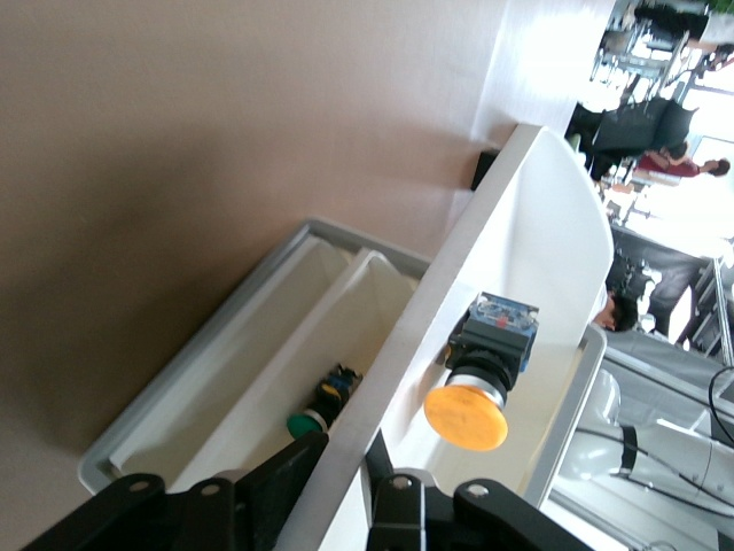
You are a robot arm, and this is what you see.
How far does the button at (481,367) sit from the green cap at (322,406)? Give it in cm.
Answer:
21.5cm
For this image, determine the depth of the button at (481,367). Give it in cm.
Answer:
21.2cm
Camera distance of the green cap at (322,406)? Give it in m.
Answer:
0.391m
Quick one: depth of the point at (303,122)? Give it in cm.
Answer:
38.6cm
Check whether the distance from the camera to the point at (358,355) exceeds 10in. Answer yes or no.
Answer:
yes
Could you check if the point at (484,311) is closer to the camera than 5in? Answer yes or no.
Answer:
no
